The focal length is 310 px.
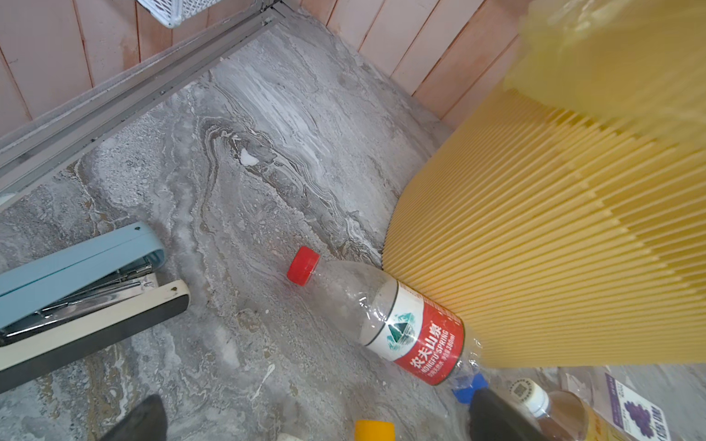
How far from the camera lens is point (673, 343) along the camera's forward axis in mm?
221

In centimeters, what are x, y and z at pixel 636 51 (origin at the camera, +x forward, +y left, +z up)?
(14.8, -11.8, 6.6)

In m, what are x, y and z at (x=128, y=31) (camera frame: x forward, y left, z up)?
(0.323, 0.250, 0.196)

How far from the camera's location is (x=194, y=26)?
1.366 feet

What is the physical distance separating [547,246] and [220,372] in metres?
0.242

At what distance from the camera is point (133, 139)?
0.889 ft

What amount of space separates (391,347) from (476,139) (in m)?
0.172

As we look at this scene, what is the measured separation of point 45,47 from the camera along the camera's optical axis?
9.86 inches

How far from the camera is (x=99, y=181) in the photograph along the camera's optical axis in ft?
0.789

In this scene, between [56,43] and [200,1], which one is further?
[56,43]

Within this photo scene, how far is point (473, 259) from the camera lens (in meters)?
0.248

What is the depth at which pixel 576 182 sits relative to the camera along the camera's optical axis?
0.183 meters

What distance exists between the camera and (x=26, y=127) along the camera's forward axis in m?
0.269

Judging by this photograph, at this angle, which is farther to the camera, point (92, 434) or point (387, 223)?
point (387, 223)

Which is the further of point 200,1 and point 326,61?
point 326,61

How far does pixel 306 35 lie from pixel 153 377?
0.462 metres

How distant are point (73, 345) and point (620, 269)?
32.2 cm
